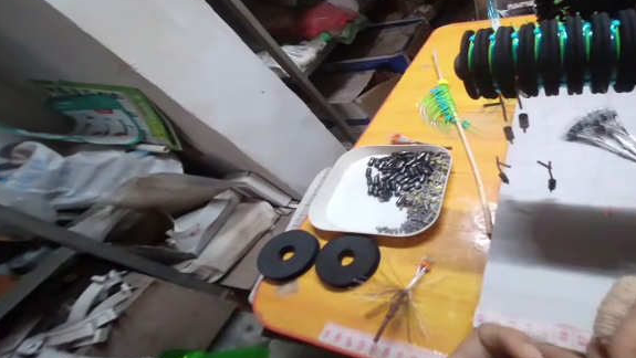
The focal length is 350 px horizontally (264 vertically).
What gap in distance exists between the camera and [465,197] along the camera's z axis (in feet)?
1.051

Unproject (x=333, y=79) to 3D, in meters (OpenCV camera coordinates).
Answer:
(0.056, -0.541, 1.415)

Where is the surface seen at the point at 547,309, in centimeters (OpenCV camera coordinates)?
(14.9, 11.4, 22.7)

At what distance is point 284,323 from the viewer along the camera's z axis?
0.339 metres

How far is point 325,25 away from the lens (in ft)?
3.568

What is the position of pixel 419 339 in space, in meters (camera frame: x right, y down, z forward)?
(0.074, 0.147, 0.274)

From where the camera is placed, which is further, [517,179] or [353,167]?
[353,167]

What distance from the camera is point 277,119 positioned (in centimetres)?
95.0

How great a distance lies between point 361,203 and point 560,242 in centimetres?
19.2

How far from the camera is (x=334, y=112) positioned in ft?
3.663

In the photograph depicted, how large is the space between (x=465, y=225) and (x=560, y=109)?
199mm

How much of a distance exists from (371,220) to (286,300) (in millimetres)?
108

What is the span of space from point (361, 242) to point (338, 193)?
0.089m

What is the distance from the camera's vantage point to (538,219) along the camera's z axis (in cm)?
26.1

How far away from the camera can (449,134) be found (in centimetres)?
38.7

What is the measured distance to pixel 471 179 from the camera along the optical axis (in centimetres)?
33.3

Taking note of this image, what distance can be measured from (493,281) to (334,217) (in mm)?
177

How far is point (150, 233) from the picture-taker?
1.039 m

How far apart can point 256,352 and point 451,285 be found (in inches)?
33.64
